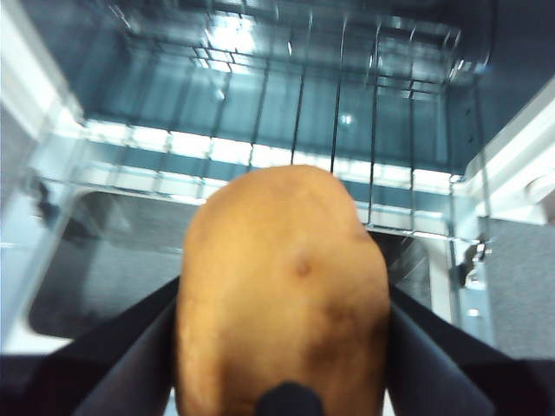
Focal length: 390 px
Give me the depth of the potato near (284, 295). No need to be exact.
Answer:
I'd say 8 cm.
For the point at (520, 78) and the point at (400, 362), how much farther from the camera is the first? No need to be exact.
Answer:
11 cm farther.
Which object lies further away from the lens, the point at (51, 386) or the point at (256, 88)?
Answer:
The point at (256, 88).
Compute the depth of the point at (30, 16) in camera coordinates. No need to be exact.
Answer:
Approximately 19 cm.
